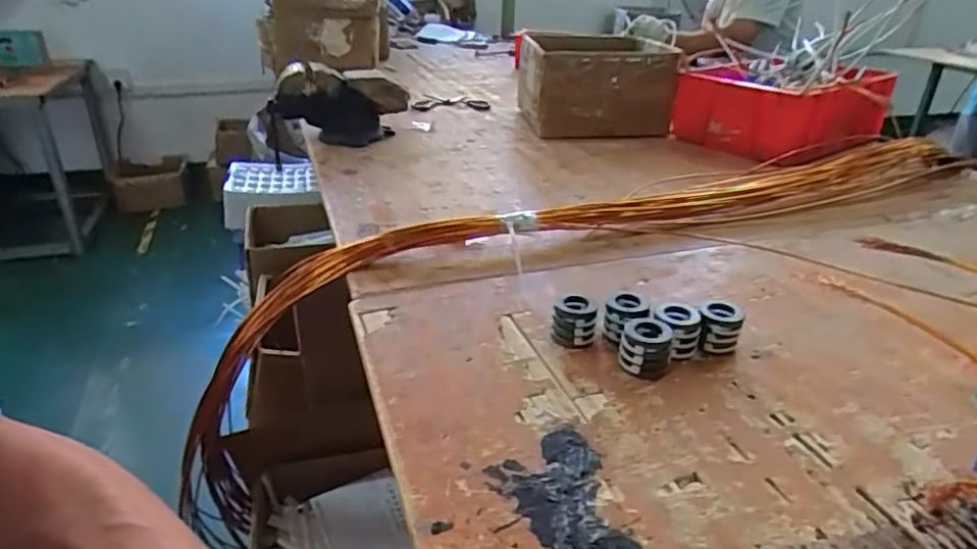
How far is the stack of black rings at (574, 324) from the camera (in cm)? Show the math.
Edge pixels: (574, 294), (574, 348)
True span ≈ 5.7 cm
Span in pixels = 348 - 294 = 54 px
Focal length ≈ 620 px
Distance from the camera = focal length × true span / span in pixels = 620 × 5.7 / 54 = 65.4 cm
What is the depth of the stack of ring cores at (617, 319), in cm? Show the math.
Edge pixels: (603, 336), (644, 299)
True span ≈ 5.8 cm
Span in pixels = √((644 - 603)² + (336 - 299)²) = 55 px
Distance from the camera = focal length × true span / span in pixels = 620 × 5.8 / 55 = 65.4 cm
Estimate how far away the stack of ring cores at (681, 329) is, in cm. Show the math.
Edge pixels: (677, 302), (677, 360)
True span ≈ 6.0 cm
Span in pixels = 360 - 302 = 58 px
Distance from the camera = focal length × true span / span in pixels = 620 × 6.0 / 58 = 64.1 cm
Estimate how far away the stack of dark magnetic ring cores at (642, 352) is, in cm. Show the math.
Edge pixels: (646, 317), (646, 379)
True span ≈ 6.2 cm
Span in pixels = 379 - 317 = 62 px
Distance from the camera = focal length × true span / span in pixels = 620 × 6.2 / 62 = 62.0 cm
